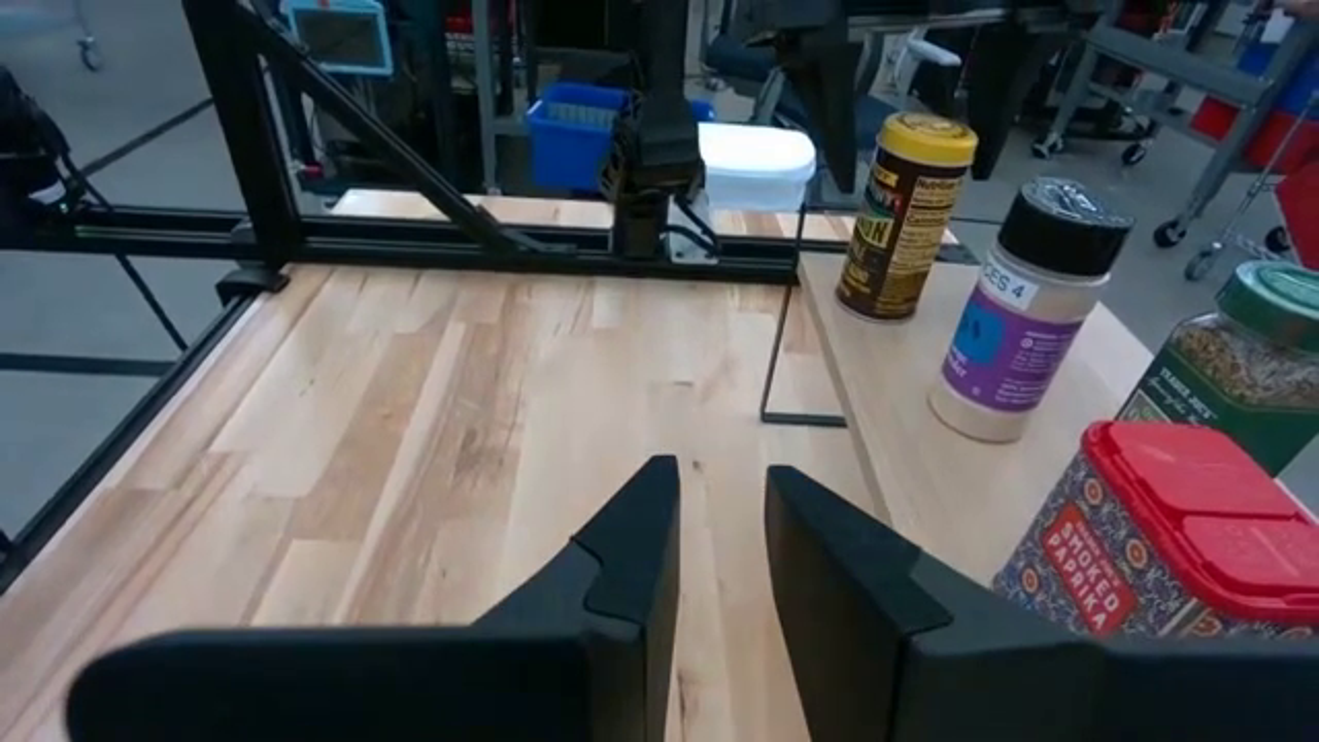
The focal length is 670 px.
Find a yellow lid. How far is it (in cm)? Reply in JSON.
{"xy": [922, 137], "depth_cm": 33.2}
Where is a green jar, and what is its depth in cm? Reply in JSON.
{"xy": [1229, 380], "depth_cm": 23.4}
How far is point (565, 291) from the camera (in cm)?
67.5
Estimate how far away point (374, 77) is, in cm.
236.0
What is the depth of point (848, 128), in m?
0.337
